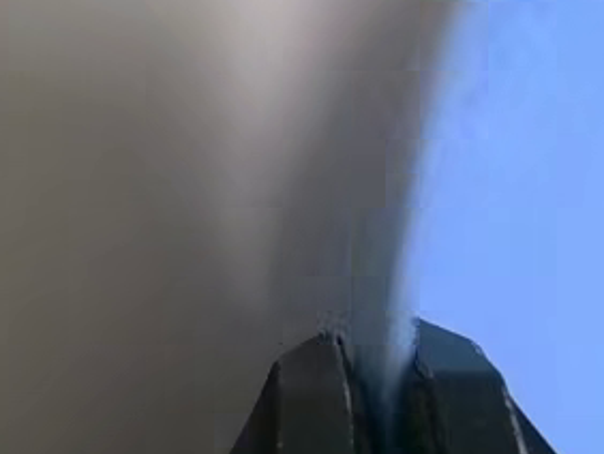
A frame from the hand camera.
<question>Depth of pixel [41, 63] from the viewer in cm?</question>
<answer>9.9</answer>
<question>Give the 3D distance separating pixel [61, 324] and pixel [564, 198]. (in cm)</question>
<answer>7.4</answer>
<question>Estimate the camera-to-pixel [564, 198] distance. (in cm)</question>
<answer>12.5</answer>
